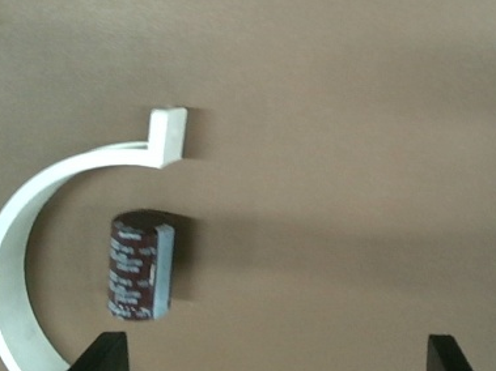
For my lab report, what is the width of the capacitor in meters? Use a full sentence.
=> Width-wise, the capacitor comes in at 0.028m.
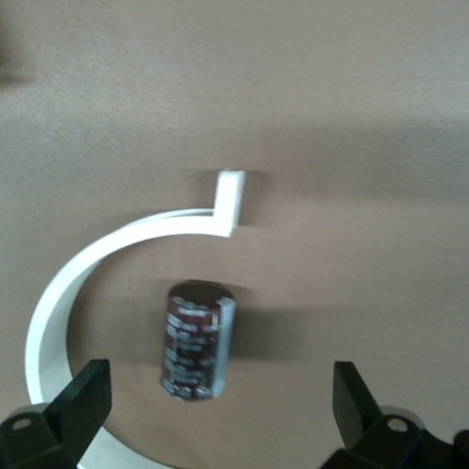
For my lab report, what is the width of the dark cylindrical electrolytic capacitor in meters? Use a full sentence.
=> Width-wise, the dark cylindrical electrolytic capacitor comes in at 0.029m.
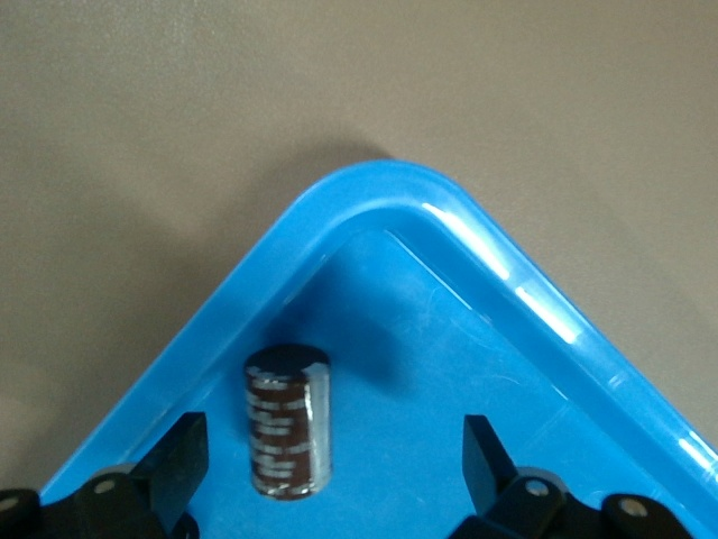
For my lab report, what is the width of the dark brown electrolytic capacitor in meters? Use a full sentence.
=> Width-wise, the dark brown electrolytic capacitor comes in at 0.026m.
